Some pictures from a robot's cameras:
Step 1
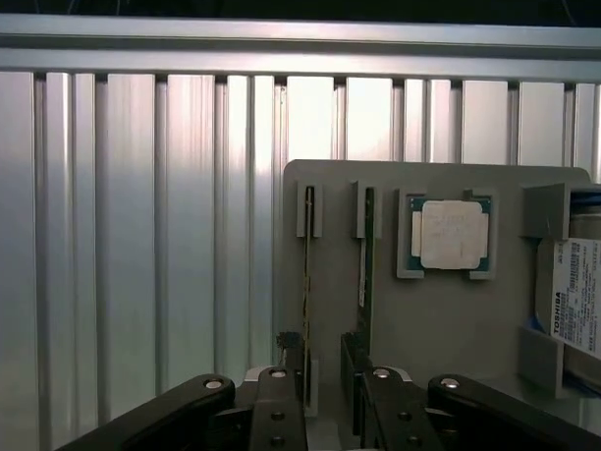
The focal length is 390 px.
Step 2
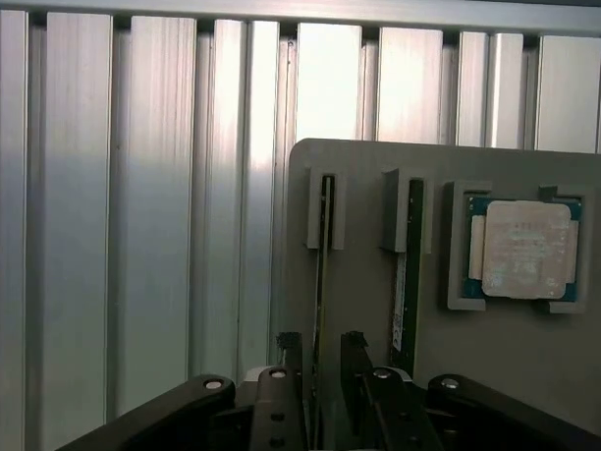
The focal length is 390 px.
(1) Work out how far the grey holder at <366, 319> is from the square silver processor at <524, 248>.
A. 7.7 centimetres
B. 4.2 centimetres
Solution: A
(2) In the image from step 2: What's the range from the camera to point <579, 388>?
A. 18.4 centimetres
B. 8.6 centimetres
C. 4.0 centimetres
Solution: A
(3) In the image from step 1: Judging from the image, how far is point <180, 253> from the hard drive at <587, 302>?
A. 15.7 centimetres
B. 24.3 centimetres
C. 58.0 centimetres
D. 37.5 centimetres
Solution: B
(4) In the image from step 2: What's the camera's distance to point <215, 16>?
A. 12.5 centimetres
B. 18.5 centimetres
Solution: B
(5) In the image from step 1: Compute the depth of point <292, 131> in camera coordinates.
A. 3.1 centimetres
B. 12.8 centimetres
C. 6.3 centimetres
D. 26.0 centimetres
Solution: D
